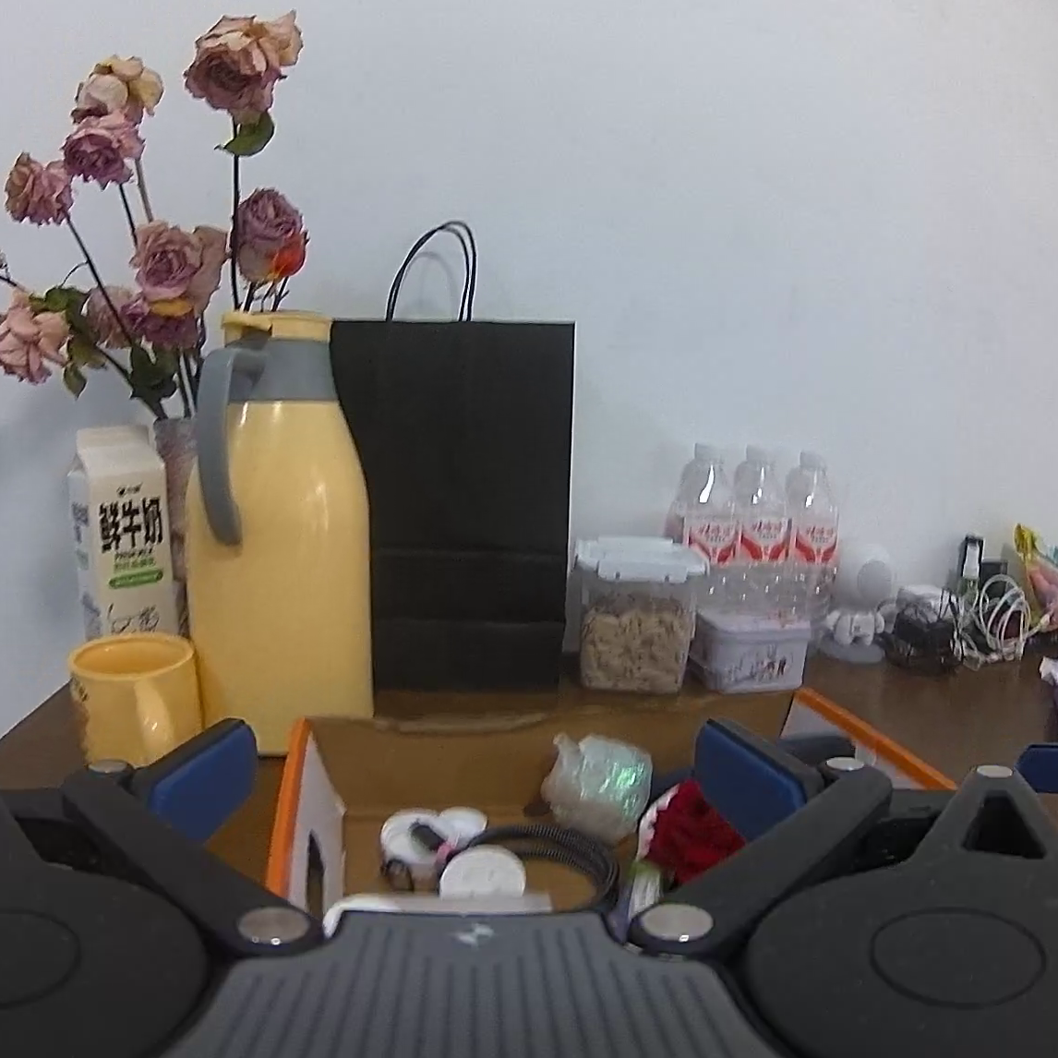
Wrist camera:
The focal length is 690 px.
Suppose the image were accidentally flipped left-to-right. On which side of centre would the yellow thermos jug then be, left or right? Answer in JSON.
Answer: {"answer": "right"}
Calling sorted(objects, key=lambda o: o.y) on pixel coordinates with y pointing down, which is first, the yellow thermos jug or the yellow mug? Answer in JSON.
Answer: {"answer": "the yellow thermos jug"}
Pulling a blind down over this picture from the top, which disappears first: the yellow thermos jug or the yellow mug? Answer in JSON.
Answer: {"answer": "the yellow thermos jug"}
